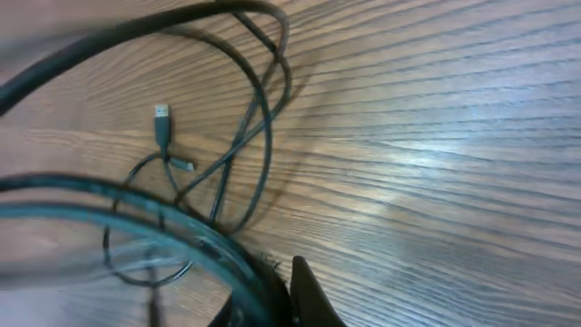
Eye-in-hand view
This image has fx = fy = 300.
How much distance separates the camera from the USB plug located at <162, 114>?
around 295 millimeters
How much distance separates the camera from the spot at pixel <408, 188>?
around 175 millimeters
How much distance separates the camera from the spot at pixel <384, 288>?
around 180 millimeters
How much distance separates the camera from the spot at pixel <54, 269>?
around 422 millimeters
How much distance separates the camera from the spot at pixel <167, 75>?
around 297 millimeters
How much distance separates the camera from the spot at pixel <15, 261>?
around 499 millimeters
